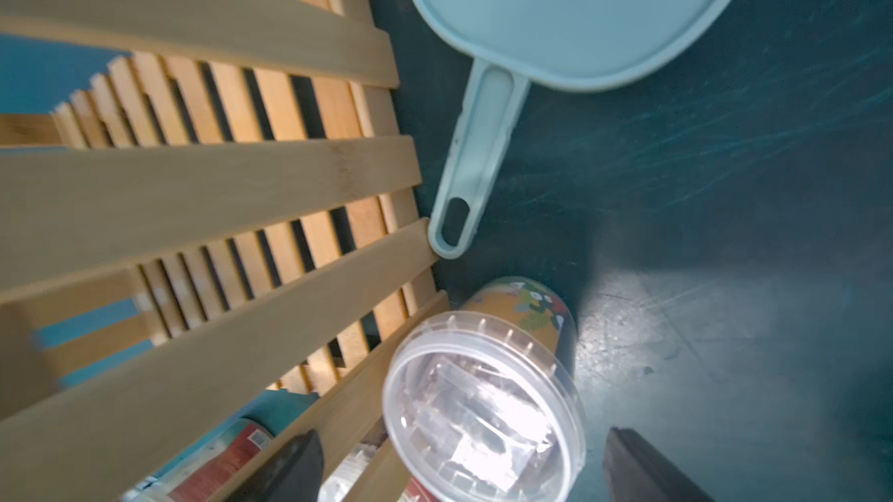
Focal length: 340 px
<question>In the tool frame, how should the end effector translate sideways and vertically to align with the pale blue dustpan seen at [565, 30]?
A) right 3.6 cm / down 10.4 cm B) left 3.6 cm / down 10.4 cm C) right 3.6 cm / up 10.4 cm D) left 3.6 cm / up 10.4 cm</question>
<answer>C)</answer>
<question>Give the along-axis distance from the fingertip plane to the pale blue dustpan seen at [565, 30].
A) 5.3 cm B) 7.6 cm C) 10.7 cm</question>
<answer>B)</answer>
